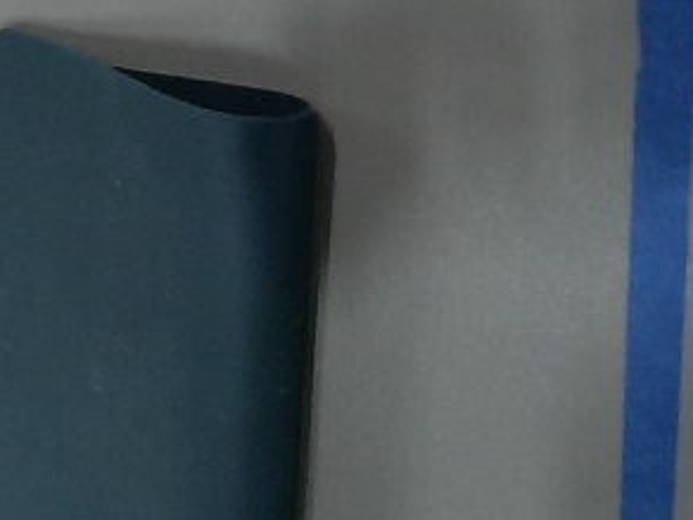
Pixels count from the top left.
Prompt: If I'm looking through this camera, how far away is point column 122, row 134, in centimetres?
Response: 22.2 cm

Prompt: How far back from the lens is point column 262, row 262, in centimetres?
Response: 21.6 cm

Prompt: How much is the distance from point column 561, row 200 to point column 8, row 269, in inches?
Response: 5.3 in

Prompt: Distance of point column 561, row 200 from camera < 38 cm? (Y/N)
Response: Y

